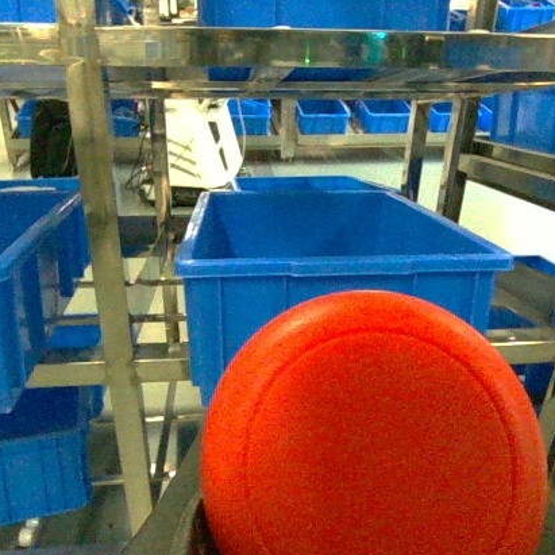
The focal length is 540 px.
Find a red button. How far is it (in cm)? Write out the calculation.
Location: (377, 440)
Edge pixels: (203, 436), (542, 436)
Size in the image = 542 - 203 = 339 px
Real size ≈ 4.2 cm
Distance = focal length · real size / size in the image = 540 · 4.2 / 339 = 6.7 cm
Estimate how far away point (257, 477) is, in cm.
6.4
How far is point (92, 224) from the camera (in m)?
0.64
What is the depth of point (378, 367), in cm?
6.3
